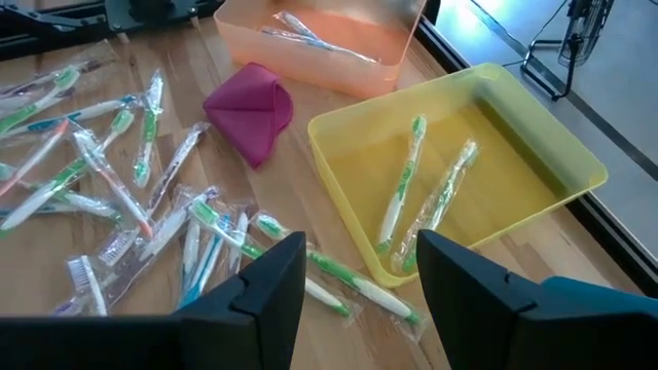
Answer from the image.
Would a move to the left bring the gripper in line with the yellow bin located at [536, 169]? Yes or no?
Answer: No.
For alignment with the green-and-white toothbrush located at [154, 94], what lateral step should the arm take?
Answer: Left 25.0 cm.
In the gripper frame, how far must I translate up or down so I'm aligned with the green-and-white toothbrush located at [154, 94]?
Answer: Up 1.5 cm.
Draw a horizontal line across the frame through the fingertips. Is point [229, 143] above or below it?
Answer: Above.
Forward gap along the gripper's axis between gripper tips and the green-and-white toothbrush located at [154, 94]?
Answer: About 35.3 cm.
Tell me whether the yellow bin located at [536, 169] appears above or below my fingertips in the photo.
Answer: Above.
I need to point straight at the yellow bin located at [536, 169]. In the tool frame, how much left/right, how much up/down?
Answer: Right 22.5 cm and down 6.4 cm.
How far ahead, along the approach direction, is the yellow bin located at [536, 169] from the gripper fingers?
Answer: About 27.5 cm.
